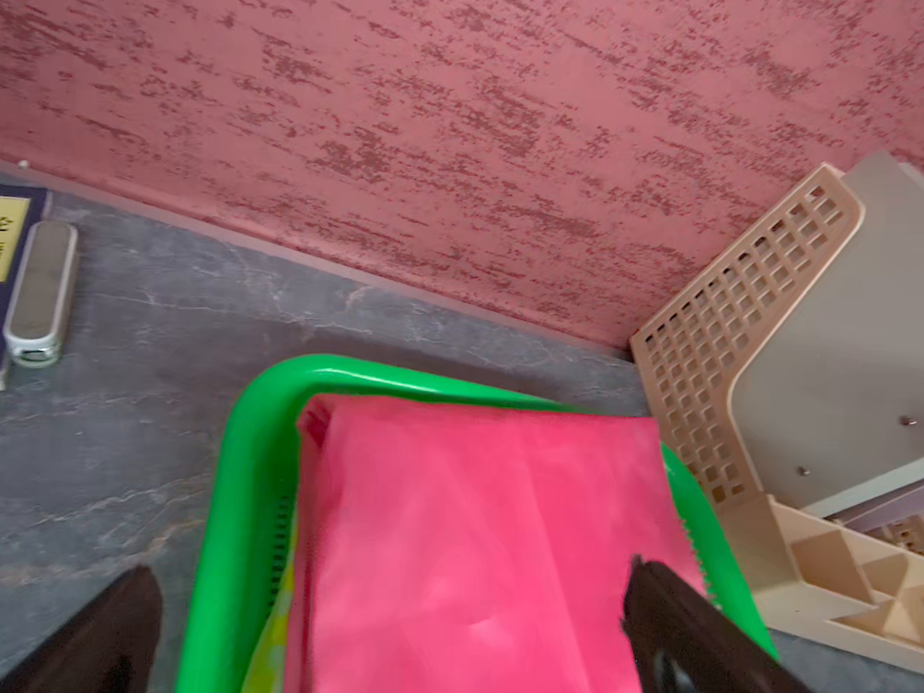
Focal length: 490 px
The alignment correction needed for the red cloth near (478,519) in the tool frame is 49 millimetres to the right and 139 millimetres down.
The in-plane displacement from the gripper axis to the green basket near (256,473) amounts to 79 millimetres to the left and 117 millimetres down.
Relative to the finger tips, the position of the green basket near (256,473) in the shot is higher.
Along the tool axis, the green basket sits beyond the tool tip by 150 millimetres.
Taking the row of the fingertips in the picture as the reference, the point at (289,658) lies below it.
